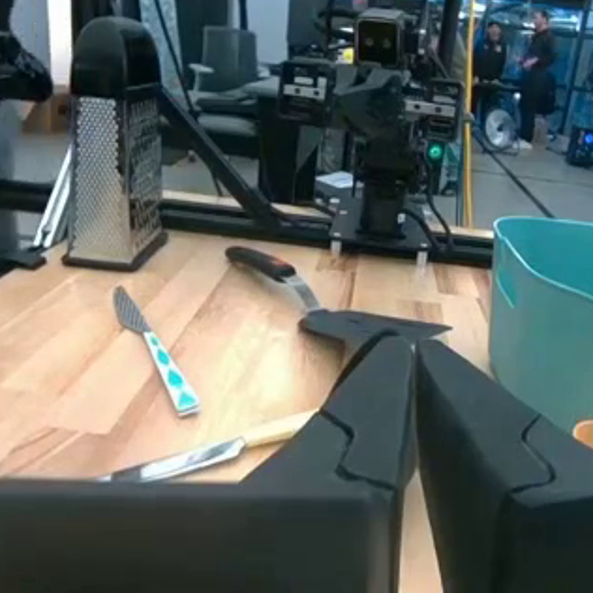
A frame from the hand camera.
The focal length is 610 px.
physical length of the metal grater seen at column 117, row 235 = 244 millimeters
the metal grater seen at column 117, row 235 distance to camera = 617 millimeters
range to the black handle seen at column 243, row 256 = 656 millimeters
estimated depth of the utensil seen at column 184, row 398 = 410 millimeters
